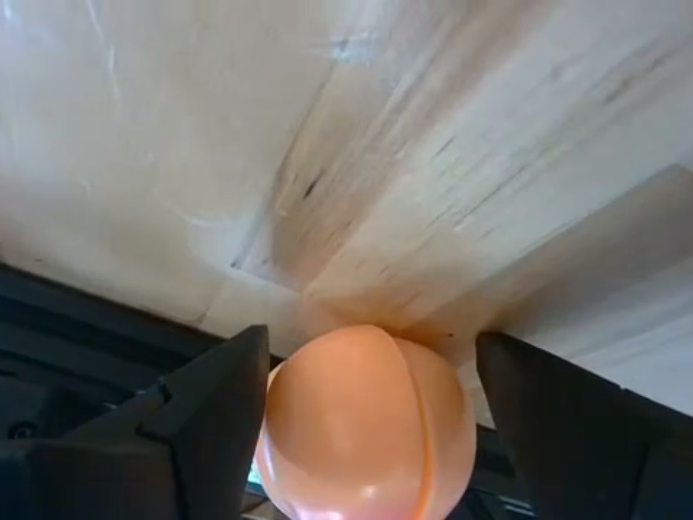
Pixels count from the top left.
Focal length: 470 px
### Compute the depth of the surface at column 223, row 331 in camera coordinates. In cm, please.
14.1cm

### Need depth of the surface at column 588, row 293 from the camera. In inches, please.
3.7in

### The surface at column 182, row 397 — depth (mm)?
69mm

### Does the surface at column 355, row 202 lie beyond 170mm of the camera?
no

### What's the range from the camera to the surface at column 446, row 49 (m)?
0.058m

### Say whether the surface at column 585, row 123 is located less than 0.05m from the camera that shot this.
no

